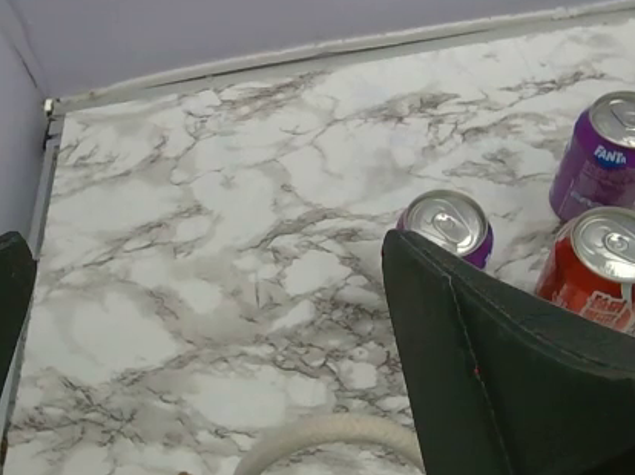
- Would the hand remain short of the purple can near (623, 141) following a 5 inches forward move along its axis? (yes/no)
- yes
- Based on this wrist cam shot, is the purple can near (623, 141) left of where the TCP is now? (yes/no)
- no
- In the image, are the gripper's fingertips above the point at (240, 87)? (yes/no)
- no
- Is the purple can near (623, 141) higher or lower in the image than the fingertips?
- higher
